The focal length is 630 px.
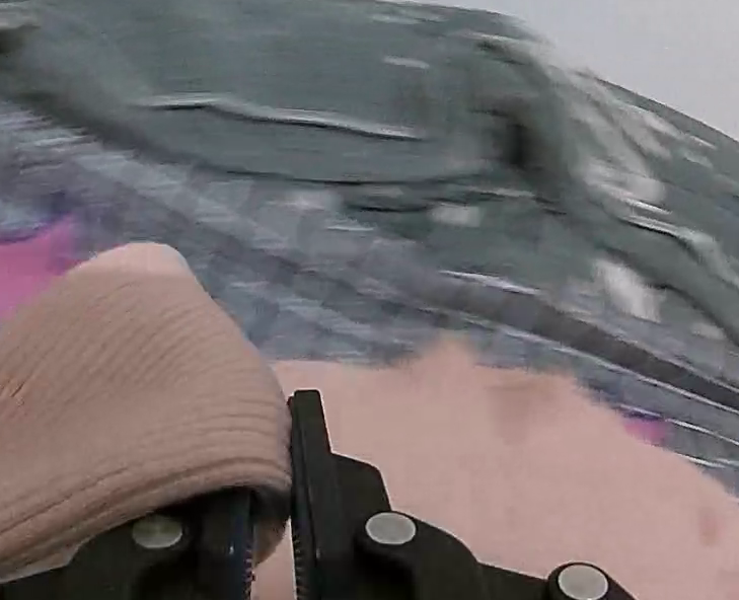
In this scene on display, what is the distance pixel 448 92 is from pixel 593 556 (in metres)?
0.35

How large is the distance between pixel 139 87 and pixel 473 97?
0.841 ft

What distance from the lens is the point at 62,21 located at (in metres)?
0.39

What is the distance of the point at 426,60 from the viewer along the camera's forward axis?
49.2 cm

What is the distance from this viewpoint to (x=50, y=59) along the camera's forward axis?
385mm

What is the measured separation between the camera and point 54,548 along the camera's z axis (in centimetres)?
7.9

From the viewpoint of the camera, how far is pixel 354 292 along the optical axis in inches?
18.03

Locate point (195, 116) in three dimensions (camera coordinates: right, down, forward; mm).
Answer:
(-126, -135, 431)

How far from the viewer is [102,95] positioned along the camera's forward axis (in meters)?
0.40

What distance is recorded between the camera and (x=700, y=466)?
18.15 inches

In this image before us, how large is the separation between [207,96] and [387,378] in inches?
9.50

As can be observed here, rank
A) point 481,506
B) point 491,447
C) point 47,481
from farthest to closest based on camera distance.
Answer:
point 491,447
point 481,506
point 47,481

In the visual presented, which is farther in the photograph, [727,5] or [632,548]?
[727,5]

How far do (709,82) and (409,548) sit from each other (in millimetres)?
883

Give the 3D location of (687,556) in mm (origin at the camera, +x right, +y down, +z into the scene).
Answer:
(225, 177, 366)

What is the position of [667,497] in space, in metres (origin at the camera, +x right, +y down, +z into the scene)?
(0.223, 0.145, 0.408)

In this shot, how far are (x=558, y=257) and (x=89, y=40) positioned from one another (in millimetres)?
398

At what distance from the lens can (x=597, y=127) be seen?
58.3 cm

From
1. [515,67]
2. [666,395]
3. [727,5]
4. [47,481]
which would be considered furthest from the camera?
[727,5]

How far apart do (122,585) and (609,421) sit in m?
0.44

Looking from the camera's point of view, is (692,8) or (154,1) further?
(692,8)

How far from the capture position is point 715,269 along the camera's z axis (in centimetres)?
51.1

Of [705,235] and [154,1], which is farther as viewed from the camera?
[705,235]
